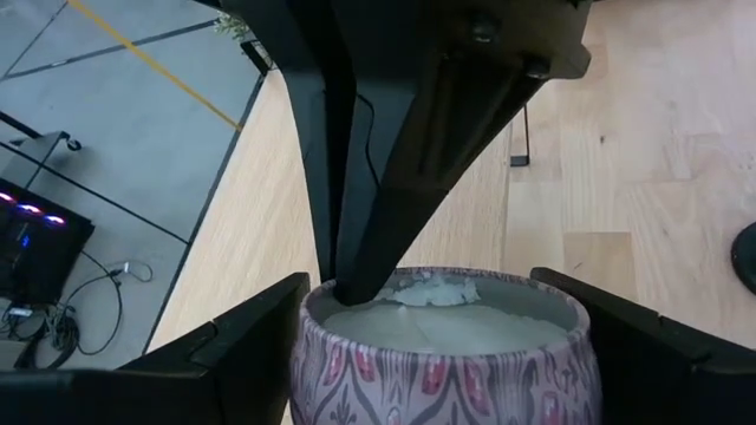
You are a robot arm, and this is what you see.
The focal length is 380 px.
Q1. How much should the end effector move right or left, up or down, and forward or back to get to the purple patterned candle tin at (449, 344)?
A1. Right by 0.5 centimetres, down by 0.0 centimetres and back by 2.6 centimetres.

